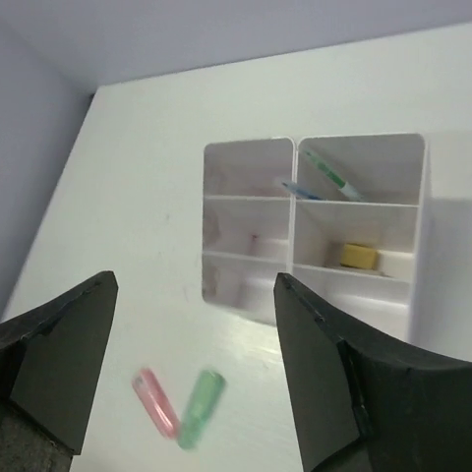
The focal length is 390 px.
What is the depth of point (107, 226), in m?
0.612
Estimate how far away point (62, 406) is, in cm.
9.9
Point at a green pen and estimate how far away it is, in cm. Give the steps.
Position in the image: (209, 387)
Opposite edges: (180, 446), (215, 372)
Span in pixels = √((215 − 180)² + (446 − 372)²) = 82 px
True span ≈ 8.8 cm
Distance = focal length × true span ÷ span in pixels = 390 × 8.8 ÷ 82 = 41.9 cm
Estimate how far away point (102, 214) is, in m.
0.628
